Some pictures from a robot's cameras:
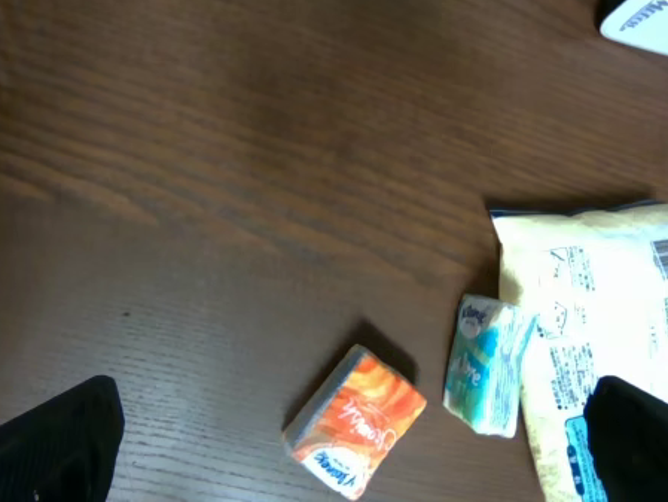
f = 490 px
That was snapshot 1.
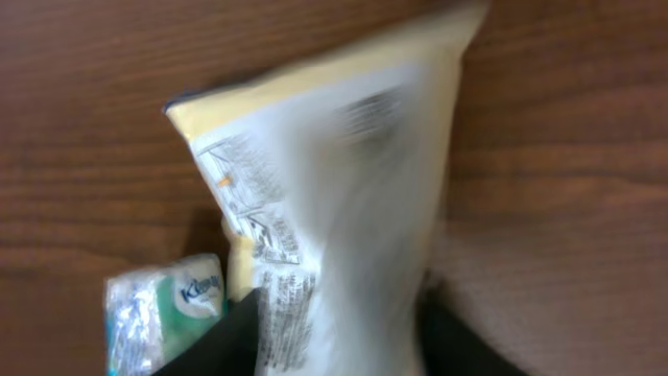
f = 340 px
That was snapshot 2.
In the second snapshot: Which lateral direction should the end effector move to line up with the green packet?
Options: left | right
left
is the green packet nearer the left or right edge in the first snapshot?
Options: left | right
right
